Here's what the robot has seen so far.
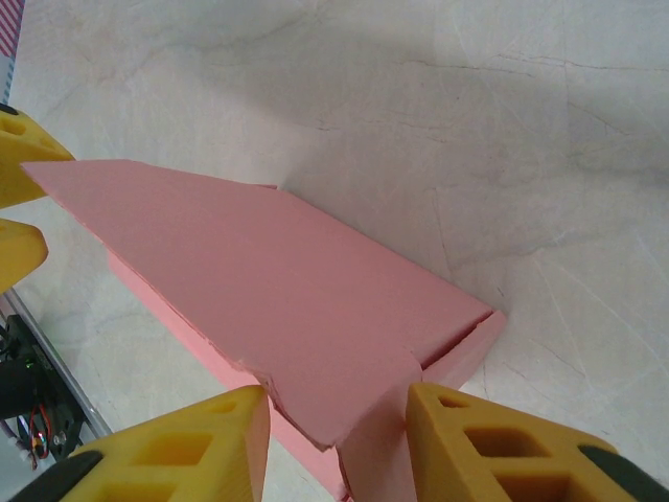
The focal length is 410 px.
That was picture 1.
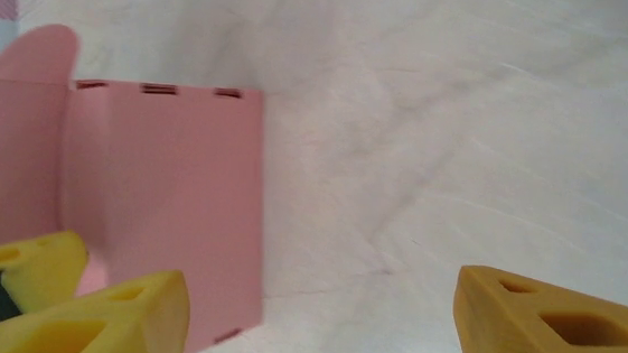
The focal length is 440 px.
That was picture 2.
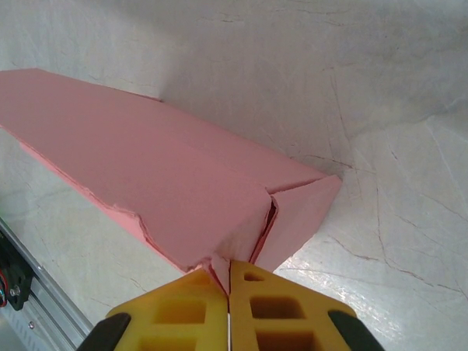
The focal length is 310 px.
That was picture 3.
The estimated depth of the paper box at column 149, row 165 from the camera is ten centimetres.
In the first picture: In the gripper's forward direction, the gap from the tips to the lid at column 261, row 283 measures four centimetres.
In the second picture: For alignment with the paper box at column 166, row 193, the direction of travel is left.
